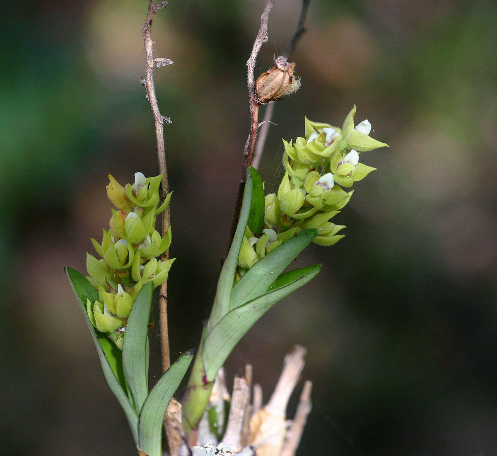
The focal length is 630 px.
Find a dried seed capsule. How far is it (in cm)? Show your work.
Pixel: (276, 81)
Edges: (257, 101), (295, 64)
Span in the image = sqrt((295 - 257)^2 + (101 - 64)^2) = 53 px
Real span: about 1.1 cm
Distance = focal length * real span / span in the image = 630 * 1.1 / 53 = 13.1 cm
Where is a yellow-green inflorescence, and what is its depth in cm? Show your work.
Pixel: (126, 254)
Edges: (107, 335), (146, 178)
Span in the image = sqrt((146 - 107)^2 + (335 - 178)^2) = 162 px
Real span: about 3.4 cm
Distance = focal length * real span / span in the image = 630 * 3.4 / 162 = 13.2 cm
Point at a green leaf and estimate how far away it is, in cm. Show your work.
Pixel: (107, 369)
Edges: (70, 267), (137, 443)
Span in the image = sqrt((137 - 70)^2 + (443 - 267)^2) = 188 px
Real span: about 4.2 cm
Distance = focal length * real span / span in the image = 630 * 4.2 / 188 = 14.1 cm
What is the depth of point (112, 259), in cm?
12.9
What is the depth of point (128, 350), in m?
0.132
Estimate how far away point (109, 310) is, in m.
0.133
